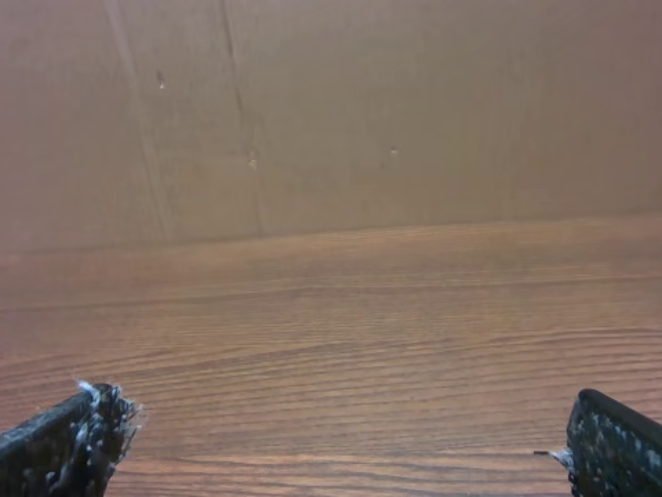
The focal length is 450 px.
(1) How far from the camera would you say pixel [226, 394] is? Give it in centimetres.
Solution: 36.9 cm.
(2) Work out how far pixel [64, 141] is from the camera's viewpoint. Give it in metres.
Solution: 0.627 m.
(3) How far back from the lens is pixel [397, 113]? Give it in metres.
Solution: 0.569 m.
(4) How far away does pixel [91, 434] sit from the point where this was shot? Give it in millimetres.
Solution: 83 mm.
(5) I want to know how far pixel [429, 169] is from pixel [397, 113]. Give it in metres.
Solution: 0.085 m.
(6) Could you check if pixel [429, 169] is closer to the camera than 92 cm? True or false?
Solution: True.
